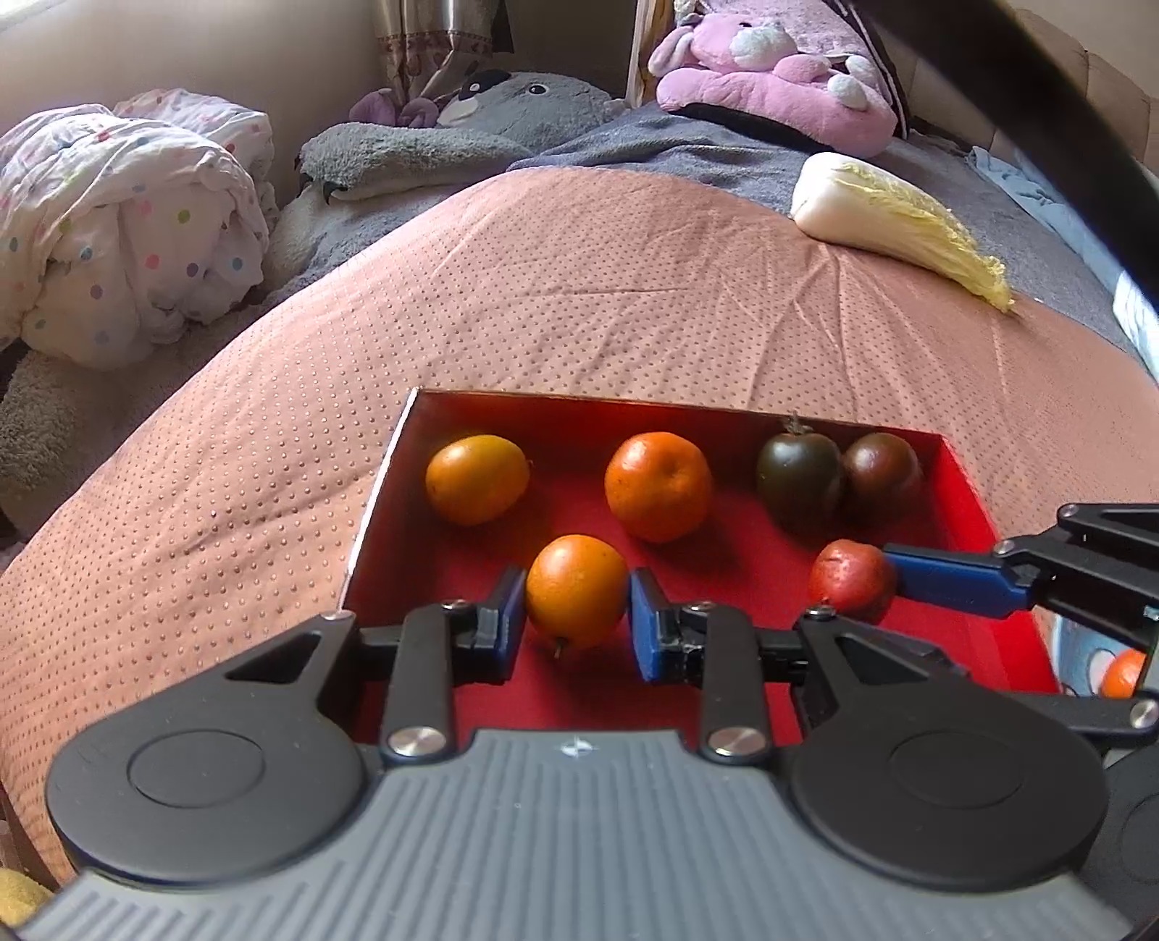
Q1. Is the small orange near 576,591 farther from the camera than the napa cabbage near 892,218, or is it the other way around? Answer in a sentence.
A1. Seen from the camera, of the small orange near 576,591 and the napa cabbage near 892,218 the further one is the napa cabbage.

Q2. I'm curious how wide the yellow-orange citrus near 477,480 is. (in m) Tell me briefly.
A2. Measured across, the yellow-orange citrus near 477,480 comes to 0.039 meters.

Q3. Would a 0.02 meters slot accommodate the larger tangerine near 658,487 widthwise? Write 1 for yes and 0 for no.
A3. 0

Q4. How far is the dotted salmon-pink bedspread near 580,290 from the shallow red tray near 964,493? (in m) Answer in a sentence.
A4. The Euclidean distance from the dotted salmon-pink bedspread near 580,290 to the shallow red tray near 964,493 measures 0.237 meters.

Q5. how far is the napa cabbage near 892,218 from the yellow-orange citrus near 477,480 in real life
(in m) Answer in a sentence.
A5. From the yellow-orange citrus near 477,480 to the napa cabbage near 892,218 it is 0.415 meters.

